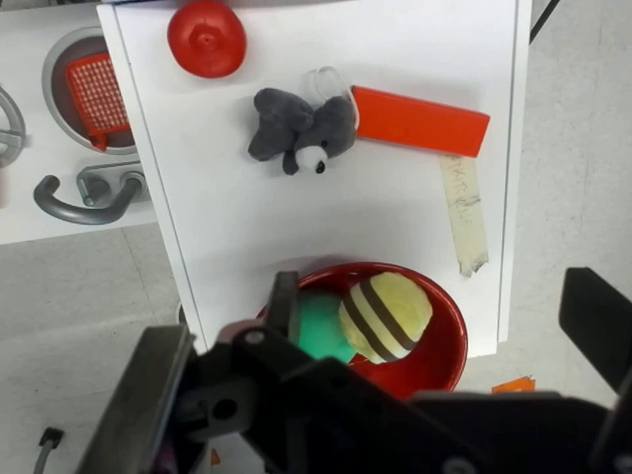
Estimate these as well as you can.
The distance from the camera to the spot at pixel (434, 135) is 0.306 metres.
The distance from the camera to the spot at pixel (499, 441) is 0.082 metres.
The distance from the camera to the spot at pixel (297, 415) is 0.094 metres.
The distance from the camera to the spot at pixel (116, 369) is 1.361 metres.
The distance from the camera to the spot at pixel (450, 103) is 0.313 metres.
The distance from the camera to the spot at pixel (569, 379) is 1.548 metres.
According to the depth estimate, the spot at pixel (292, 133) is 0.286 metres from the camera.
